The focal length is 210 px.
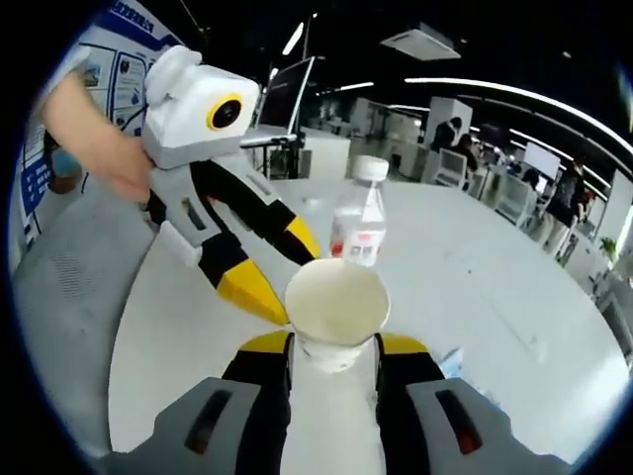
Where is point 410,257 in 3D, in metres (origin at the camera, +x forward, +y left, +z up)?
(0.366, -0.149, -0.029)

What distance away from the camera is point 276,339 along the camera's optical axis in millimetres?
99

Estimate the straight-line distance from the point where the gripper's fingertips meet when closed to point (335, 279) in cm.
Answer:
3.4

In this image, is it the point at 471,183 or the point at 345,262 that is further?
the point at 471,183

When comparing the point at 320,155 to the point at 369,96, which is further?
the point at 369,96

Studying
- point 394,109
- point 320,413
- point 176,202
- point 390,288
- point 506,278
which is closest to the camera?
point 176,202

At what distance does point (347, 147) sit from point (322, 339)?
2.102 meters

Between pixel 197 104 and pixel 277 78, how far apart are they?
72.3 cm

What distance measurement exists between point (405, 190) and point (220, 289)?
2.373 ft

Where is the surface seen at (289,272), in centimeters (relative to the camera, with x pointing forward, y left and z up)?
(29.9, 6.0, -4.5)

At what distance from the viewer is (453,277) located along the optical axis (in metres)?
0.328

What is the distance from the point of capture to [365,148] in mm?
4529

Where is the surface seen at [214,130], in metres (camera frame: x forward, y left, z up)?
(0.102, 0.072, 0.069)

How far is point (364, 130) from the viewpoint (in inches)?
173.46

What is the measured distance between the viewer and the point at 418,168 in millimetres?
3530

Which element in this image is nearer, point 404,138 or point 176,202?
point 176,202

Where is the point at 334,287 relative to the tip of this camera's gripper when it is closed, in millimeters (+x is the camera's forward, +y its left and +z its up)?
(10, 8, 25)

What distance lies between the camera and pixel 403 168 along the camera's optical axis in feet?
12.899

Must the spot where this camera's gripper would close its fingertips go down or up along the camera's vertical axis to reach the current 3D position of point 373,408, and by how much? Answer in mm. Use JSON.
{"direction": "down", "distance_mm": 103}

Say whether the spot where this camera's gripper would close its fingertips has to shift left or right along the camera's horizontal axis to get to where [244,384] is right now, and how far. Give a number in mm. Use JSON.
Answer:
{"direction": "left", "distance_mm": 41}

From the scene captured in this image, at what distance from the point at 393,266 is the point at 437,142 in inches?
127.60

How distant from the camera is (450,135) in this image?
251.7cm

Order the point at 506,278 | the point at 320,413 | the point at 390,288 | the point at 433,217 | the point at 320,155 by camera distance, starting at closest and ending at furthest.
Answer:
1. the point at 320,413
2. the point at 390,288
3. the point at 506,278
4. the point at 433,217
5. the point at 320,155

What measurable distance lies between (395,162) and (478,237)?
414.8 cm

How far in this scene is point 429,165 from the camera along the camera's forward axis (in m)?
2.954

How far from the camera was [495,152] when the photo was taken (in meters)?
2.317

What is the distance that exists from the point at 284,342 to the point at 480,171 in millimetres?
3753
